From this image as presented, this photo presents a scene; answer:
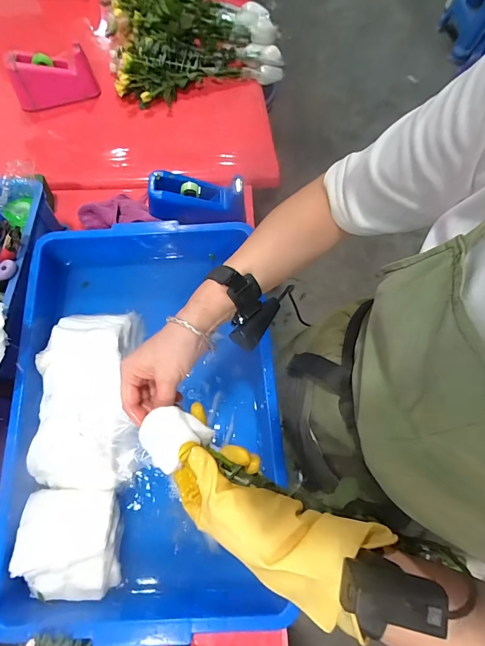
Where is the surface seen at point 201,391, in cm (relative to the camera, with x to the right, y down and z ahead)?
(-7.8, 11.8, 57.7)

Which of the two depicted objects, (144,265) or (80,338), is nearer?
(80,338)

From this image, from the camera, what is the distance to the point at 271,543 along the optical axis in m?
0.289

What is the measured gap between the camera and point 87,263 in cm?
61.4

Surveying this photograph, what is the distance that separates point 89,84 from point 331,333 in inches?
34.83

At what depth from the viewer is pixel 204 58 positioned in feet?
2.915

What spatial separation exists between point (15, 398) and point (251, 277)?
39.2cm

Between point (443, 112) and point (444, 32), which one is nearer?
point (443, 112)

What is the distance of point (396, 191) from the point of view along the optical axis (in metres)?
0.306

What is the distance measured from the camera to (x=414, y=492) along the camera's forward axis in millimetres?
294

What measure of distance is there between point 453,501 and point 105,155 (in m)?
1.010

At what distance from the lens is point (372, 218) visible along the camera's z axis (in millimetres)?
357

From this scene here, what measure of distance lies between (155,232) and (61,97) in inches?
23.24

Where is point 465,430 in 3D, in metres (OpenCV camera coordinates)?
(0.148, 0.072, 0.250)

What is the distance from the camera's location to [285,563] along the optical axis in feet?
0.923

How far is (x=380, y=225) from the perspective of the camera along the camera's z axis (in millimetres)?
358

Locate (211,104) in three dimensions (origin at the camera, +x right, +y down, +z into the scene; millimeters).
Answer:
(-92, -580, 874)

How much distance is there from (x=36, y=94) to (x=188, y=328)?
894 millimetres

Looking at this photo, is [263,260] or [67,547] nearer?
[263,260]

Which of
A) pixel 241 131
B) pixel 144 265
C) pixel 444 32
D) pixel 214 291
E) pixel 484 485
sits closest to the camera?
pixel 484 485

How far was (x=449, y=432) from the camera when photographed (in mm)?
259

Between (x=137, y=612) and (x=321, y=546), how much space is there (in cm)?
30.2

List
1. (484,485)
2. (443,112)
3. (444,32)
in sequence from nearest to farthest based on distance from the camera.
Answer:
(484,485) < (443,112) < (444,32)
